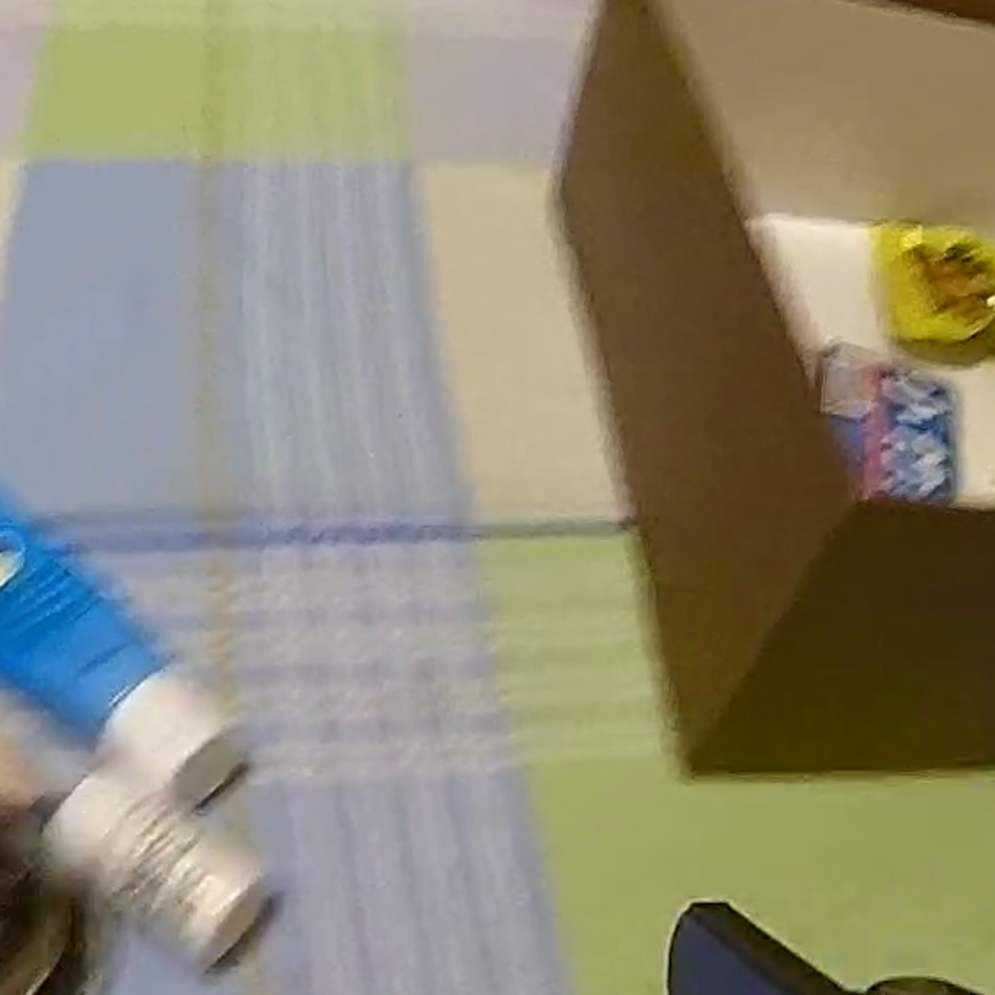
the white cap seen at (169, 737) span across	3.2 centimetres
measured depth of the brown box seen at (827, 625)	28.3 centimetres
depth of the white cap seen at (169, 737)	30.9 centimetres
